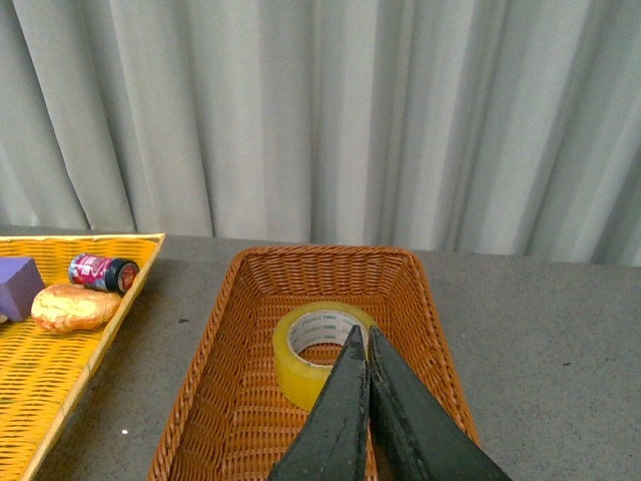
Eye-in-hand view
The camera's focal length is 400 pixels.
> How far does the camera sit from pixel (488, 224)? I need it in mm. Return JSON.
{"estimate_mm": 660}
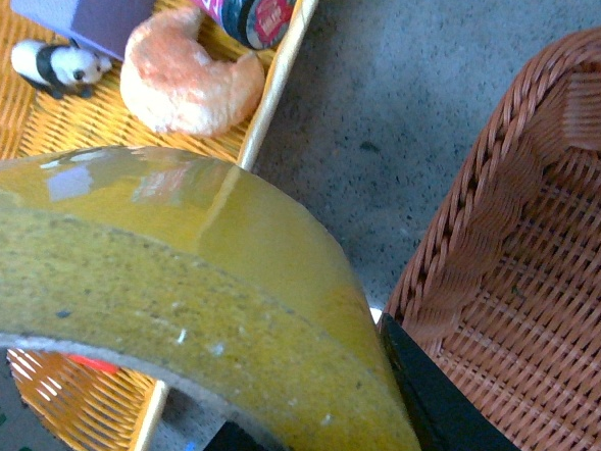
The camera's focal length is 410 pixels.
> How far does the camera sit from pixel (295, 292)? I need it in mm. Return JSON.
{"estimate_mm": 61}
